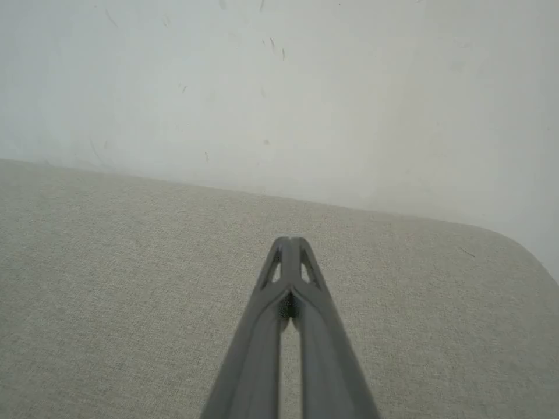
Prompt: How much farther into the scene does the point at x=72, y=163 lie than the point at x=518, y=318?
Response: About 0.403 m.

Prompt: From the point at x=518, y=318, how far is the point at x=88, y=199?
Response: About 0.545 m.

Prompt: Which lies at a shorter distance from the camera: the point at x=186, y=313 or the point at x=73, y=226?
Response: The point at x=186, y=313.

